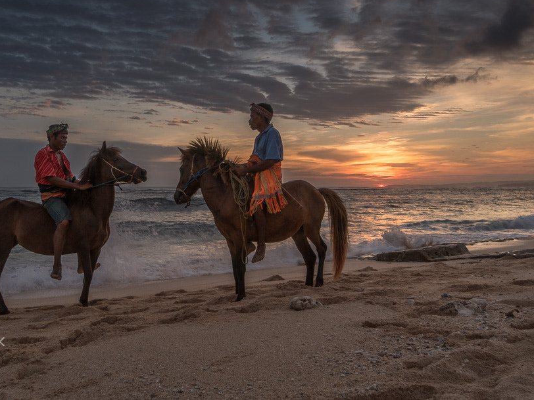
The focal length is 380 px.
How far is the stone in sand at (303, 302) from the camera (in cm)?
431.2
